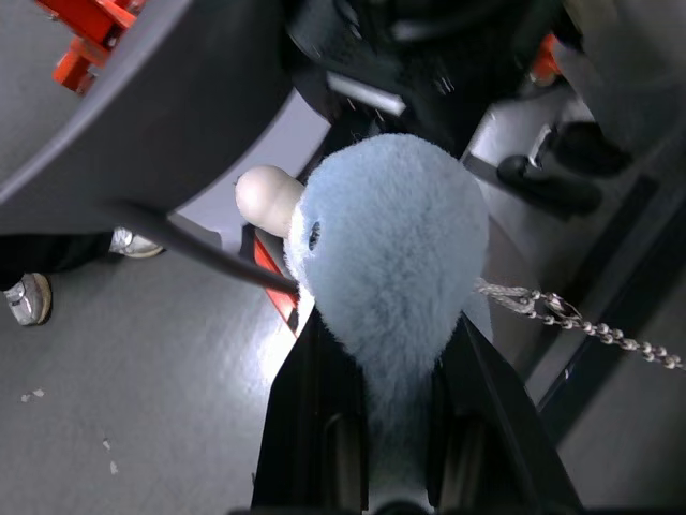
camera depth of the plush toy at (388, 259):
0.069 m
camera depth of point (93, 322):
0.893 m
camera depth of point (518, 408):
0.064 m
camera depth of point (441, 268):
0.069 m
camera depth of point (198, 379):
0.822 m
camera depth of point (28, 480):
0.887 m
